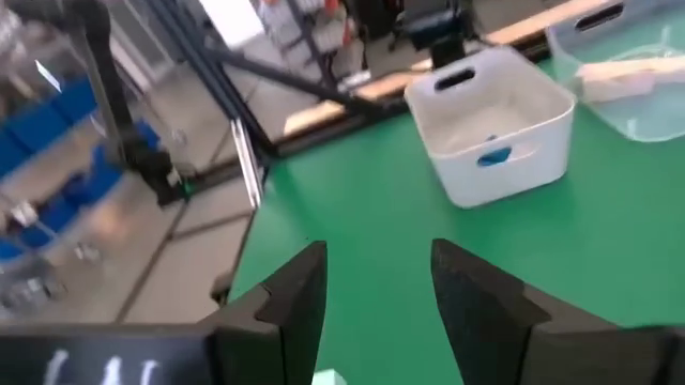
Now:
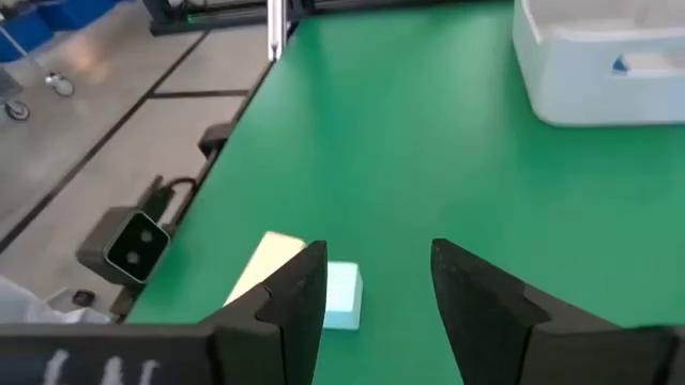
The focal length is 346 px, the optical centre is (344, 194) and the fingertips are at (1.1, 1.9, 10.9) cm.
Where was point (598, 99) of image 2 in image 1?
[485, 184]
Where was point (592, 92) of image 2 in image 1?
[478, 181]
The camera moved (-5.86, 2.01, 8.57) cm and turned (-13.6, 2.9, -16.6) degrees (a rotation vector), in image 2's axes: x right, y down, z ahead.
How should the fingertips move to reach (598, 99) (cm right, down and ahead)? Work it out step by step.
In image 1: (485, 184)
Lens distortion: small
Without the rotation = (485, 184) rotated by (13.6, -2.9, 16.6) degrees = (477, 141)
Disparity in x = 477 − 598 = -121 px
Pixels from centre = 477 − 344 = 133 px
Depth = (focal length × move right − pixels from centre × move ahead) / disparity = (346 × (-5.86) − 133 × 8.57) / (-121) = (-2027.56 − 1139.81) / (-121) = -3167.37 / (-121) = 26.2 cm
Right of the camera ≈ 19.6 cm
Down from the camera ≈ -7.3 cm
From the fingertips = (right, down, depth) − fingertips = (19.6, -7.3, 26.2) − (1.1, 1.9, 10.9) = (18.5, -9.2, 15.3) cm
Between the fingers? no
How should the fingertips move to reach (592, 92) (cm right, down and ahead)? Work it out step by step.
In image 1: (478, 181)
Lens distortion: small
Without the rotation = (478, 181) rotated by (13.6, -2.9, 16.6) degrees = (471, 136)
Disparity in x = 471 − 592 = -121 px
Pixels from centre = 471 − 344 = 127 px
Depth = (focal length × move right − pixels from centre × move ahead) / disparity = (346 × (-5.86) − 127 × 8.57) / (-121) = (-2027.56 − 1088.39) / (-121) = -3115.95 / (-121) = 25.8 cm
Right of the camera ≈ 18.8 cm
Down from the camera ≈ -7.7 cm
From the fingertips = (right, down, depth) − fingertips = (18.8, -7.7, 25.8) − (1.1, 1.9, 10.9) = (17.7, -9.6, 14.9) cm
Between the fingers? no
